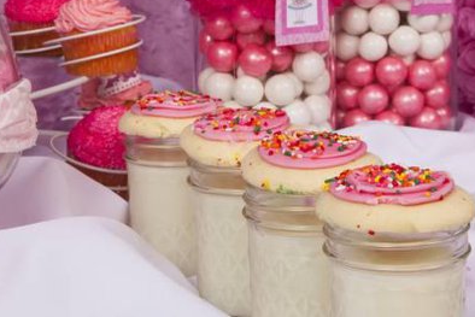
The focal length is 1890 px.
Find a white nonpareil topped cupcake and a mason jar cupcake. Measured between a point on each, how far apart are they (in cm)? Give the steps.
White nonpareil topped cupcake: at (396, 201), depth ≈ 102.3 cm
Mason jar cupcake: at (163, 171), depth ≈ 123.9 cm
Gap across the image ≈ 13.2 cm
Depth gap = 123.9 - 102.3 = 21.6 cm
Straight-line distance = sqrt(gap across the image^2 + depth gap^2) = sqrt(13.2^2 + 21.6^2) = 25.3 cm
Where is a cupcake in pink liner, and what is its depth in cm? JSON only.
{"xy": [103, 37], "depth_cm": 141.2}
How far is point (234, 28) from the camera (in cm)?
143.0
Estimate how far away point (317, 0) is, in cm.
142.2
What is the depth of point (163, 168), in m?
1.24
